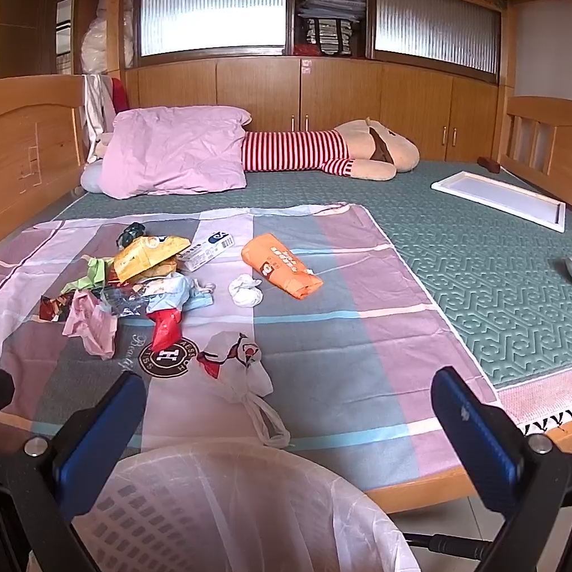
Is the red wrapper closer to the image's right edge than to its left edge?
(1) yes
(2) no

(2)

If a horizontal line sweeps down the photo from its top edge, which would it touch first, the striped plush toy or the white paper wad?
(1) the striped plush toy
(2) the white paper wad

(1)

